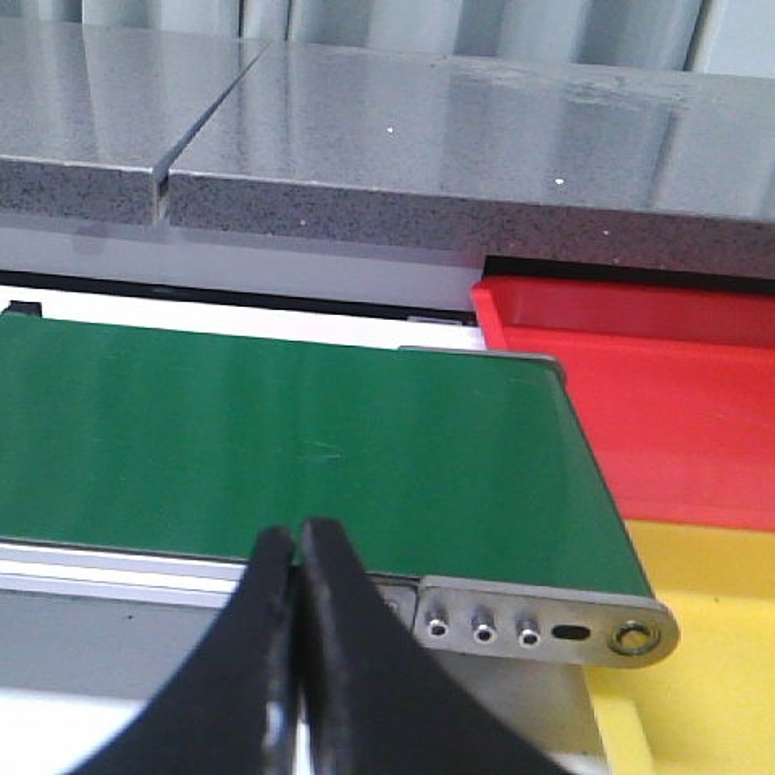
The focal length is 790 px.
forward gripper travel left to the yellow tray at pixel (725, 706) = 13.8 centimetres
TCP lateral offset to the yellow tray at pixel (725, 706) = 15.7 centimetres to the right
